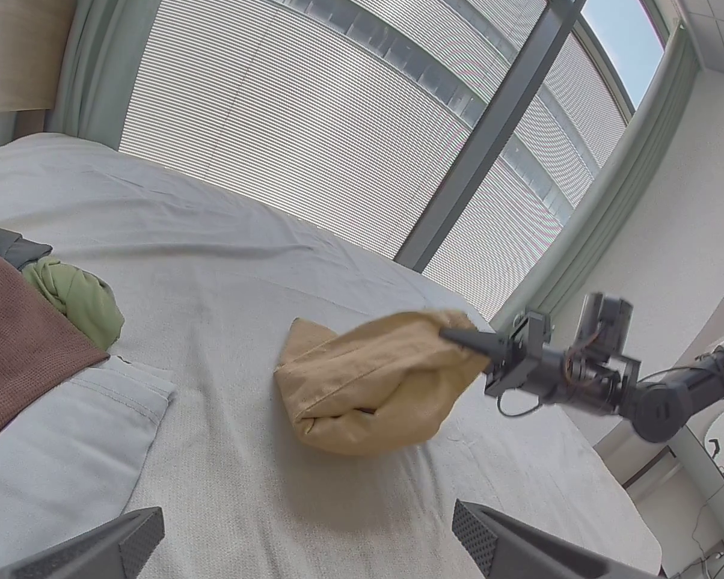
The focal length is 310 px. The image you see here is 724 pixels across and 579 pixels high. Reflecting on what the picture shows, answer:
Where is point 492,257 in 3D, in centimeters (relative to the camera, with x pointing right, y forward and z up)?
(70.1, 167.9, 18.8)

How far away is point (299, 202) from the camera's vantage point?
1278 mm

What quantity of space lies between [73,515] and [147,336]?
0.677 ft

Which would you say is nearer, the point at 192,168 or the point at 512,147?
the point at 192,168

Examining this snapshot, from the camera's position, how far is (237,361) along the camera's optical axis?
32.5cm

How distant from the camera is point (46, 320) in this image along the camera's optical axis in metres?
0.174

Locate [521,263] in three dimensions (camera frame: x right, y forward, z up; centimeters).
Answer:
(91.8, 176.2, 17.1)

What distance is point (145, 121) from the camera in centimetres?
89.8

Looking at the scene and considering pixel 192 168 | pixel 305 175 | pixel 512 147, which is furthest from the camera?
pixel 512 147

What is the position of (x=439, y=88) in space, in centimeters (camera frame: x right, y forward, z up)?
(35.5, 128.2, 87.5)

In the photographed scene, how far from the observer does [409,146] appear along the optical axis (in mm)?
1354

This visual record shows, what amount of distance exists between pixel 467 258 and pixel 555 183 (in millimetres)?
669

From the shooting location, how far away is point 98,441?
0.466 feet

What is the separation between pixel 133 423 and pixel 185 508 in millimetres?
75

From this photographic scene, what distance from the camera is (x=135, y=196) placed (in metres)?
0.554

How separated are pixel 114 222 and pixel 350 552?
577mm

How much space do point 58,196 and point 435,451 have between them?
29.68 inches

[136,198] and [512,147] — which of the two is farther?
[512,147]

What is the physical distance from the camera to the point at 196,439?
0.216 metres

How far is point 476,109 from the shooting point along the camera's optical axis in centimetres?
139.1

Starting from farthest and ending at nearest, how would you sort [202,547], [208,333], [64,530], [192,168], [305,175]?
[305,175] → [192,168] → [208,333] → [202,547] → [64,530]

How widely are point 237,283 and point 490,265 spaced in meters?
1.525

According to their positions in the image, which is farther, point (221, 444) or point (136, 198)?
point (136, 198)
